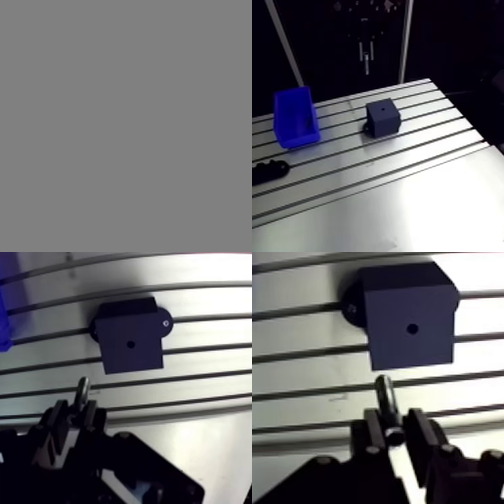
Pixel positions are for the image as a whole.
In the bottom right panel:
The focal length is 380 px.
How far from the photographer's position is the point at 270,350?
0.388m

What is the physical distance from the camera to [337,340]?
38.9cm

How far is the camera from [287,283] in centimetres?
35.1

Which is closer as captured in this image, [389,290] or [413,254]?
[389,290]

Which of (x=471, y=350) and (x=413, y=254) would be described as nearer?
(x=413, y=254)

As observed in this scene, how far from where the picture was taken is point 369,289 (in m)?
0.294

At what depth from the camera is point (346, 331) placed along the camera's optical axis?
385 mm

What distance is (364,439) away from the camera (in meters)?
0.153

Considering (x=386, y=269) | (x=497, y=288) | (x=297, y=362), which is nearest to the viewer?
(x=386, y=269)

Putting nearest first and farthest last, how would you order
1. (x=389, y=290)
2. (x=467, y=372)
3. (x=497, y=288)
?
(x=389, y=290) → (x=497, y=288) → (x=467, y=372)

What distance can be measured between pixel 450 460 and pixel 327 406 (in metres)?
0.313

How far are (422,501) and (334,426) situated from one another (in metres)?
0.191

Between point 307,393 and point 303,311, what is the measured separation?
0.099 meters

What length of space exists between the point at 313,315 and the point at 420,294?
125mm

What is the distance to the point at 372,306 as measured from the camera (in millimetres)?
297

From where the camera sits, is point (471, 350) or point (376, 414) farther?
point (471, 350)

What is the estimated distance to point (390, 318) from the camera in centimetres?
30.5

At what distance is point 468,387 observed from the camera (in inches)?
17.20

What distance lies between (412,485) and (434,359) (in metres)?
0.249

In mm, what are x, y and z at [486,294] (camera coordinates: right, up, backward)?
(117, 88, -381)

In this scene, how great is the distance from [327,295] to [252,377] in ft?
0.422

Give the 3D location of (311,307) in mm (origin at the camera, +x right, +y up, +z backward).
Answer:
(-66, 73, -374)

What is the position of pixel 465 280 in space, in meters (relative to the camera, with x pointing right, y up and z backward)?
(0.090, 0.098, -0.366)
